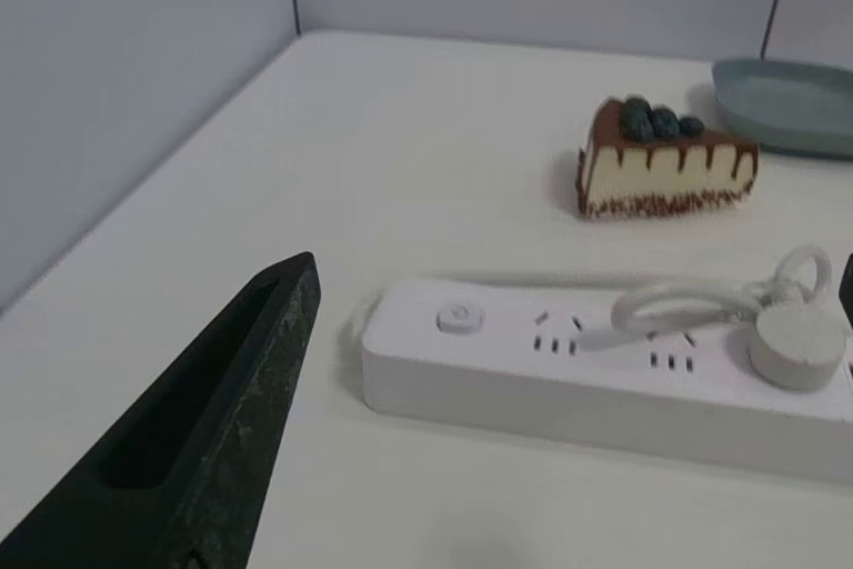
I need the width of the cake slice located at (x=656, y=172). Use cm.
roughly 5.7 centimeters

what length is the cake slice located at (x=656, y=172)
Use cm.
roughly 9.6 centimeters

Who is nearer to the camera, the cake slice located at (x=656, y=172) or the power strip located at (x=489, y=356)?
the power strip

